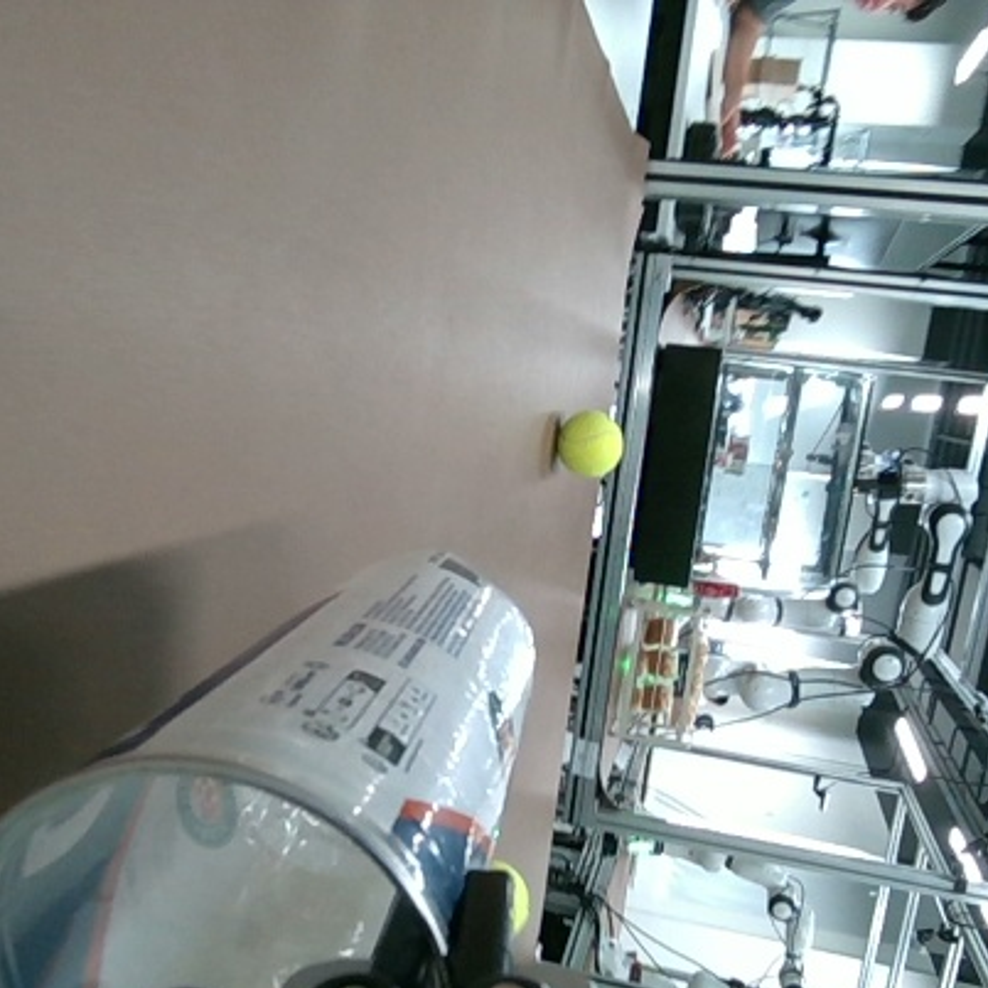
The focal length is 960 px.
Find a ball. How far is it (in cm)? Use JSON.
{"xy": [591, 448], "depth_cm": 95.4}
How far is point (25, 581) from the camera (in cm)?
24.4
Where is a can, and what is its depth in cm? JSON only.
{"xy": [242, 846], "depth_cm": 20.6}
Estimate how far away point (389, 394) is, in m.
0.479
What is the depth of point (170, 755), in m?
0.145
